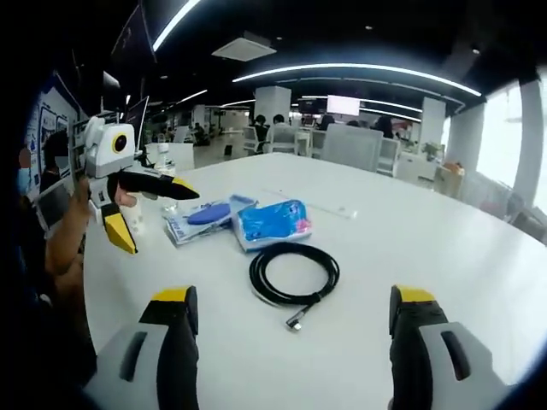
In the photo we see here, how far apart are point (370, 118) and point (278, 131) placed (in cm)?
333.8

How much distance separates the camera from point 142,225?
0.348 meters

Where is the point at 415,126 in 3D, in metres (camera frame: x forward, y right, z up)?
(4.133, 3.838, 2.496)

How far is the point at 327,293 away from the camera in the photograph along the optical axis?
0.758 ft

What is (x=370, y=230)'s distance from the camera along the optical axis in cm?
39.9

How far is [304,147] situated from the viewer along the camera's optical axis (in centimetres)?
340.8

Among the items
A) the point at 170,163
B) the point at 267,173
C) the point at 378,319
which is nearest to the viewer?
the point at 378,319

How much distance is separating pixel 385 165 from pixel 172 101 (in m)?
5.892

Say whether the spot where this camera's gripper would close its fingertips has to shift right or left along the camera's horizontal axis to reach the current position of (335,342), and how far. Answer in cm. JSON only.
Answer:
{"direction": "right", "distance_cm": 4.4}

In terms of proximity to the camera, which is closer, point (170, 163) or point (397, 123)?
point (170, 163)

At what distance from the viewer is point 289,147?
3.105 m

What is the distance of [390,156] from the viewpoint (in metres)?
2.197

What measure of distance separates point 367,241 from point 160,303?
0.378m

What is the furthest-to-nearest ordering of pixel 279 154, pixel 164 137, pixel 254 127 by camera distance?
pixel 164 137 → pixel 254 127 → pixel 279 154

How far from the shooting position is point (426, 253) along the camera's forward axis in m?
0.317

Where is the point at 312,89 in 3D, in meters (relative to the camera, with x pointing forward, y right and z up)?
(4.754, 0.707, 3.730)

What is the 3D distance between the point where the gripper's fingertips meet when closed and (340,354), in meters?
0.127

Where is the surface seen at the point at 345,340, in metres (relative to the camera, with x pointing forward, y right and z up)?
(0.172, 0.069, -0.162)

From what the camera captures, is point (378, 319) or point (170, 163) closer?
point (378, 319)

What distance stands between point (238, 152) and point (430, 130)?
5.774 meters

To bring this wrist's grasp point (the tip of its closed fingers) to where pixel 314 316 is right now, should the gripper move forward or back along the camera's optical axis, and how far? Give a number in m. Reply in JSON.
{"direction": "forward", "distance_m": 0.080}

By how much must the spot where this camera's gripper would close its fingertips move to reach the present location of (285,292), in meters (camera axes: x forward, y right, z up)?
(0.114, -0.017, -0.065)

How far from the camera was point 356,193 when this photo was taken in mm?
607

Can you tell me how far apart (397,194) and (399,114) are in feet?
17.771

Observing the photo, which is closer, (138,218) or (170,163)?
(138,218)

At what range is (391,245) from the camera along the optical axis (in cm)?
34.7

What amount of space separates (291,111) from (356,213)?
5.669 metres
